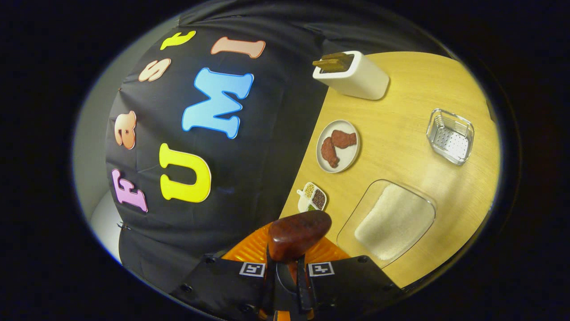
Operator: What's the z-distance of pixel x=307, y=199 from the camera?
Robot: 0.603 metres.
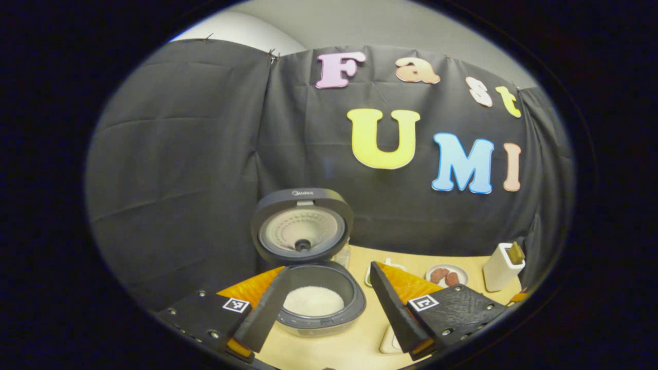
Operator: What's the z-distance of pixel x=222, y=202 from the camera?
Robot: 0.724 metres.
